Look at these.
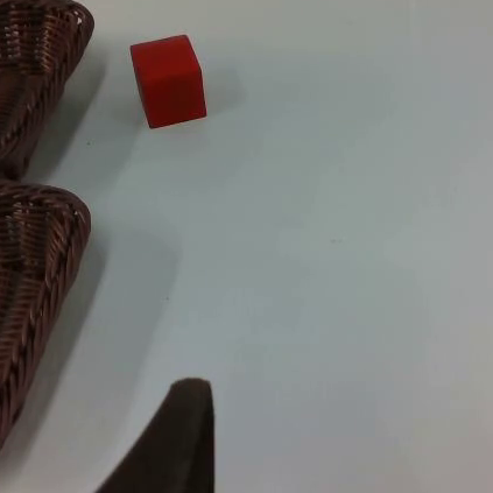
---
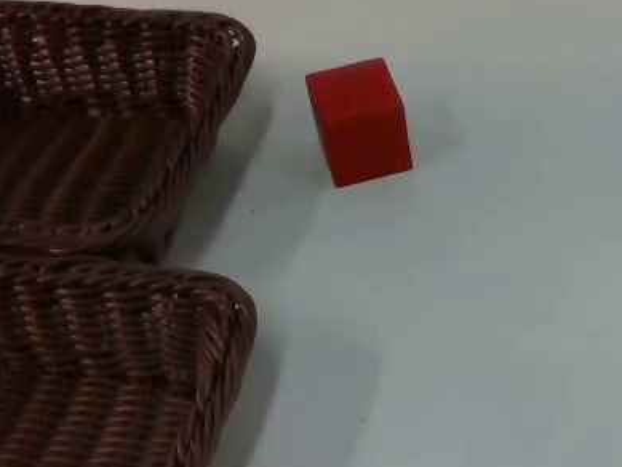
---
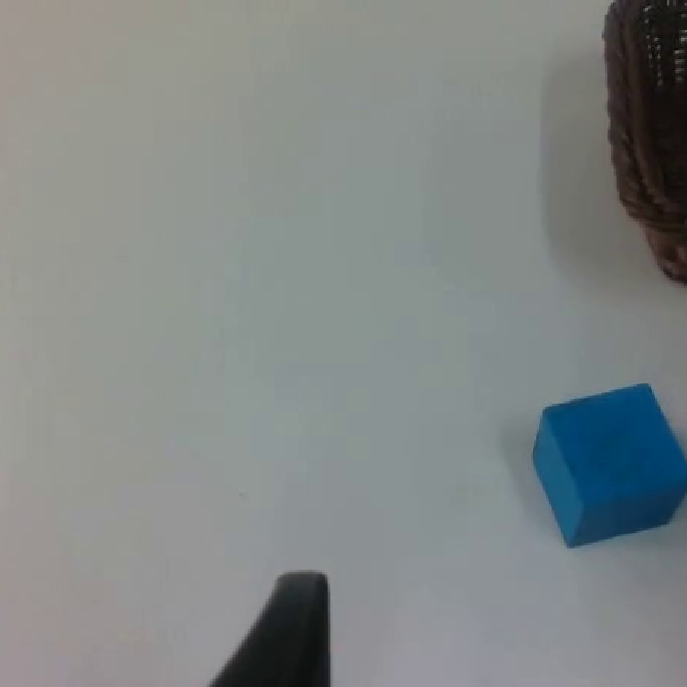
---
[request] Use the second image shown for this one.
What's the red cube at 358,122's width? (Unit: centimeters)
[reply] 5.0
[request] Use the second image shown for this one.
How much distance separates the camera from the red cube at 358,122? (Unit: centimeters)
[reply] 55.2
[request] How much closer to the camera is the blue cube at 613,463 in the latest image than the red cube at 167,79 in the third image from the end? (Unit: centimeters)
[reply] 15.7
